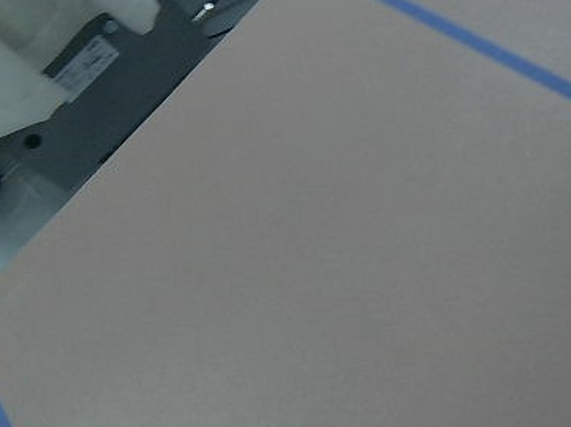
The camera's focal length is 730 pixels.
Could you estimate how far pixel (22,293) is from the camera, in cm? 57.5cm.
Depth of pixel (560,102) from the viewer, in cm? 42.2cm.
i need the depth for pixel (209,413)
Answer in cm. 44.9cm.
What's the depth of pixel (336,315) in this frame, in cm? 43.5cm.
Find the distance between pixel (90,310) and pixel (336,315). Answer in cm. 19.3cm.
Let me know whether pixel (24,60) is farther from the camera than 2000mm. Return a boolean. False
